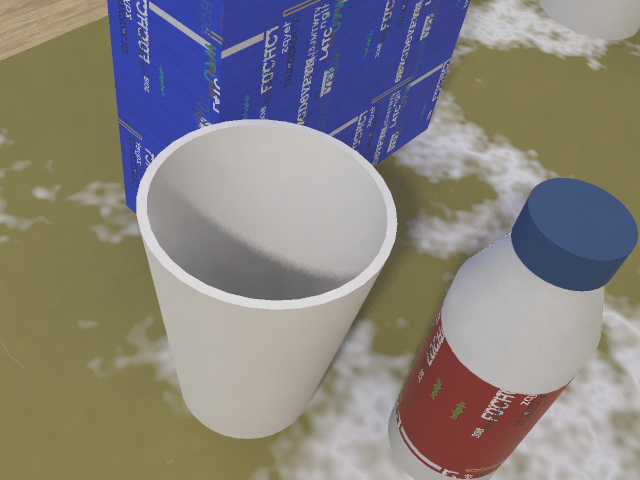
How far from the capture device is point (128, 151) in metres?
0.31

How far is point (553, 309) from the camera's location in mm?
189

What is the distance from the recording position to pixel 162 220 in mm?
225

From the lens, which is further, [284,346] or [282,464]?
[282,464]

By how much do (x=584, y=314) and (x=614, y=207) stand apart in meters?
0.03

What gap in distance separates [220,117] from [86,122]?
15.9 cm

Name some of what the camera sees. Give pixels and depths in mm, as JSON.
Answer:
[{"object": "cup", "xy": [265, 245], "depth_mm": 271}]

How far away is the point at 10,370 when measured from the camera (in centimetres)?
27.5

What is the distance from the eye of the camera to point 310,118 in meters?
0.30

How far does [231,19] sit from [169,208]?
6.4 centimetres

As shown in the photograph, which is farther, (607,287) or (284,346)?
(607,287)

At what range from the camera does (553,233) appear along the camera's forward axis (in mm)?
178

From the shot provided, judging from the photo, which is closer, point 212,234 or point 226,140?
point 226,140

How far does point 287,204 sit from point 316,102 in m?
0.06

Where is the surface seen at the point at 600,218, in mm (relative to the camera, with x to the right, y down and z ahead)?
(75, -6, 185)

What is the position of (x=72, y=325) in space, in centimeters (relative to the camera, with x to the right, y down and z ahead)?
(-10.5, 3.6, 29.2)

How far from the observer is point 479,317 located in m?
0.20

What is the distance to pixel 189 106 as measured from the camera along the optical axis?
25.6 centimetres
